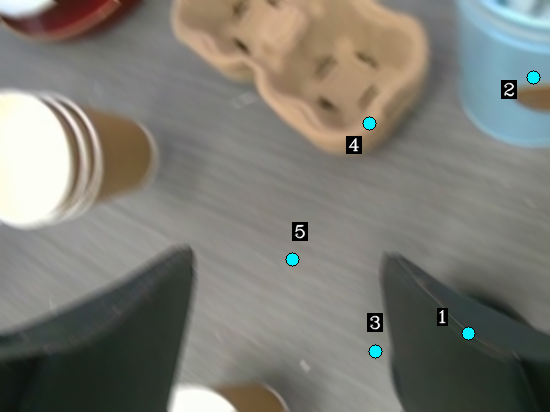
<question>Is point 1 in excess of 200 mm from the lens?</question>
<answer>no</answer>
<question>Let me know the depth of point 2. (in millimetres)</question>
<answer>Estimated at 218 mm.</answer>
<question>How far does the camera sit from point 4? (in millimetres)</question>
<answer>It's roughly 288 mm from the lens.</answer>
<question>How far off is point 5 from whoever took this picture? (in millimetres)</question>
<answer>Roughly 369 mm from the viewpoint.</answer>
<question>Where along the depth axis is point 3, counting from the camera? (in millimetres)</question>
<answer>The camera is 328 mm from point 3.</answer>
